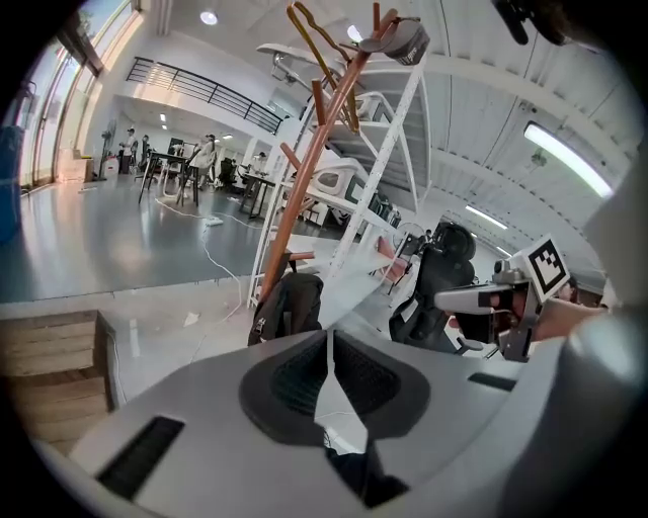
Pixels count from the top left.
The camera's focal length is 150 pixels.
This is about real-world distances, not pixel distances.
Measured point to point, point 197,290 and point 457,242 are 161.2 cm apart.
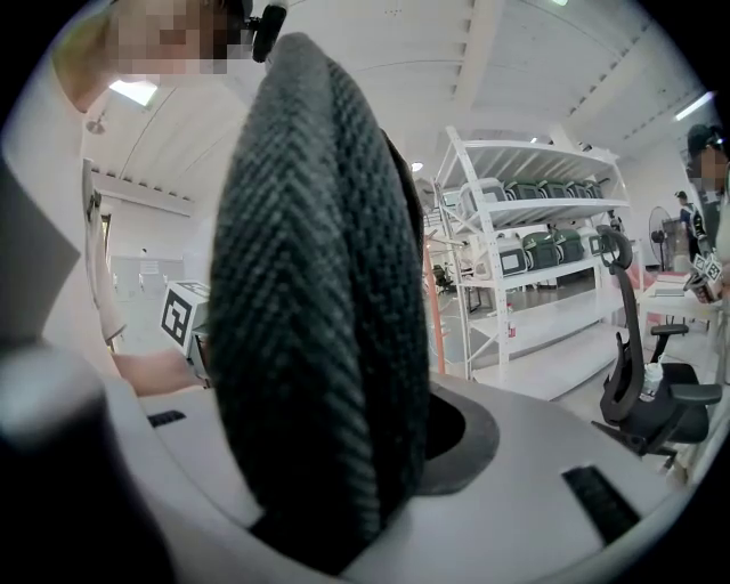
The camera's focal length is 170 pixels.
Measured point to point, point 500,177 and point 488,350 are 163.8 cm apart.
